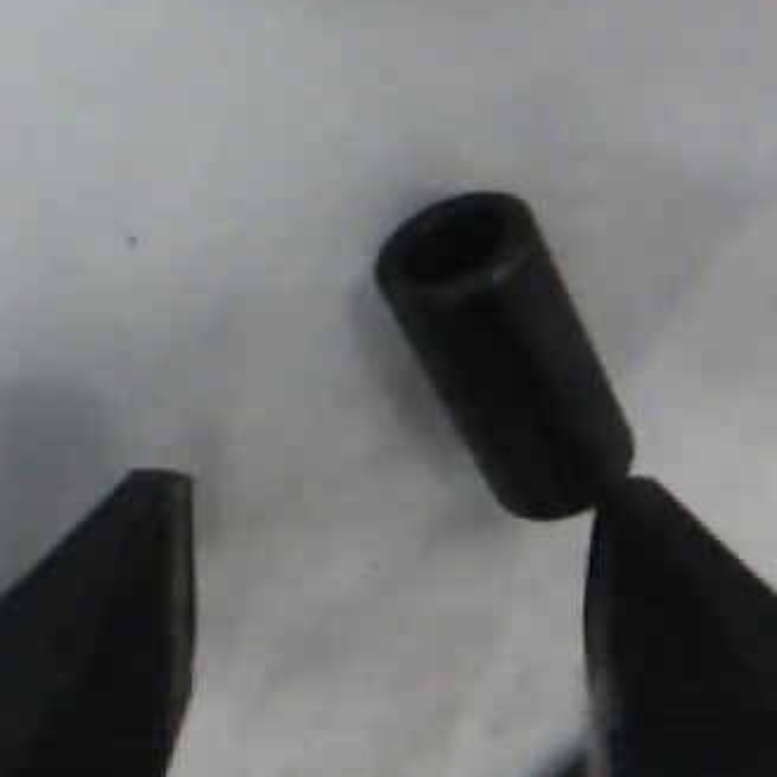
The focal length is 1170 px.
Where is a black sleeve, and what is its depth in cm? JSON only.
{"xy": [503, 354], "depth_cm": 11.8}
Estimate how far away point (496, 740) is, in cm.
16.3
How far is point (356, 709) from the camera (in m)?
0.152
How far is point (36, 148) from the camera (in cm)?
11.0
